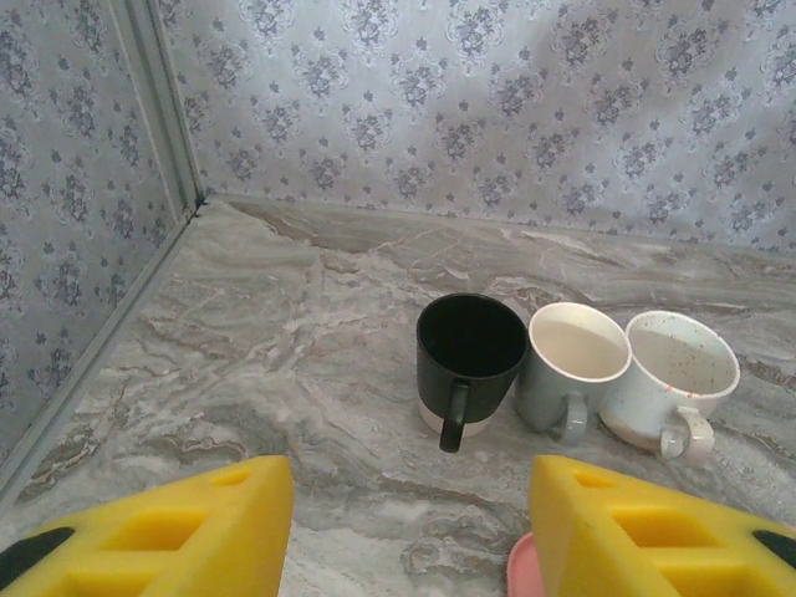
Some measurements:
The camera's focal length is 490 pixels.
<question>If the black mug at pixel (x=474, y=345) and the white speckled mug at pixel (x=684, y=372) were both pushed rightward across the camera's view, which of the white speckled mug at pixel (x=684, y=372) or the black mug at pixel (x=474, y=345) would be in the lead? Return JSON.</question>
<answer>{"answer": "the white speckled mug"}</answer>
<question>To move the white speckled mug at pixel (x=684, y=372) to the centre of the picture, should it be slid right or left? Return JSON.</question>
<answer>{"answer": "left"}</answer>
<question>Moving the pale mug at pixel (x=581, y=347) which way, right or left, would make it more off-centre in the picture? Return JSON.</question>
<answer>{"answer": "right"}</answer>
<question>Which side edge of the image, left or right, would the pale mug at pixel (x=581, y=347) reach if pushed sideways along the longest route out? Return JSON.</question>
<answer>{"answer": "left"}</answer>
